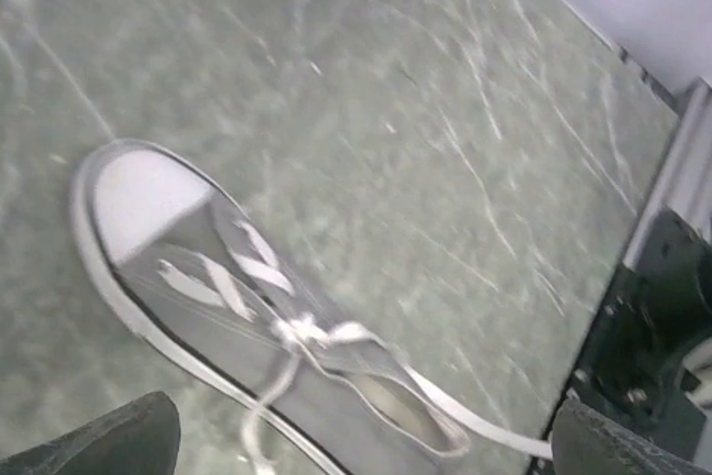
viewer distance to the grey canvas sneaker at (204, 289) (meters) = 0.332
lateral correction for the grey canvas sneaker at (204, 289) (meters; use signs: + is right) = -0.089
